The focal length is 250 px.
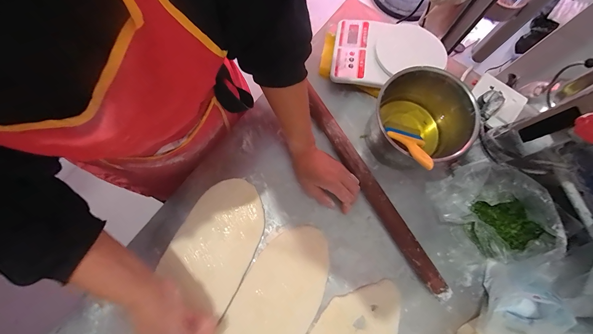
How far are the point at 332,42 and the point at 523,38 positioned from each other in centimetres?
97.6

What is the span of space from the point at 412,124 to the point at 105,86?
0.46 metres

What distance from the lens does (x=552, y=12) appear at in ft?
2.52

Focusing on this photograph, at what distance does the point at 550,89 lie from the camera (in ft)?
2.32

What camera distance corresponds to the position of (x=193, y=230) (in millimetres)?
448

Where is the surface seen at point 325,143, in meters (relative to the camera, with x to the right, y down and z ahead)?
(0.058, -0.046, 0.501)

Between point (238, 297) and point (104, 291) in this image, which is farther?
point (238, 297)

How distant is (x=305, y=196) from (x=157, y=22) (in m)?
0.34

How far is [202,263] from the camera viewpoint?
0.44 m

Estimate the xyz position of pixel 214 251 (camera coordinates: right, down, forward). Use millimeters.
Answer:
(-145, 149, 444)

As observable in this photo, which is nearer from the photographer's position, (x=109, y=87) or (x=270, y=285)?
(x=109, y=87)

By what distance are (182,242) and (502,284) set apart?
0.50 m

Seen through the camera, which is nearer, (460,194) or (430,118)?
(460,194)

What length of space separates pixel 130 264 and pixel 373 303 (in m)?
0.38

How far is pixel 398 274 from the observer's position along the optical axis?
0.44 m

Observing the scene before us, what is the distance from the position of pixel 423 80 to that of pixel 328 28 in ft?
0.79

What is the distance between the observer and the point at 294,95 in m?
0.39

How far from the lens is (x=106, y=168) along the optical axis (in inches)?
19.66

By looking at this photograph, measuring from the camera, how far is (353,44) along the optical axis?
510mm

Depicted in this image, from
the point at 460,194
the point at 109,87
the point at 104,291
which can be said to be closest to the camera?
the point at 109,87

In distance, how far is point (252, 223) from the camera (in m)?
0.46

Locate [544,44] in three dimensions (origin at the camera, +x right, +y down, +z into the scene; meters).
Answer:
(0.810, -0.402, 0.826)

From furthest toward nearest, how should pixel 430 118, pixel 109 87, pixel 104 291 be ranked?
pixel 430 118 → pixel 104 291 → pixel 109 87
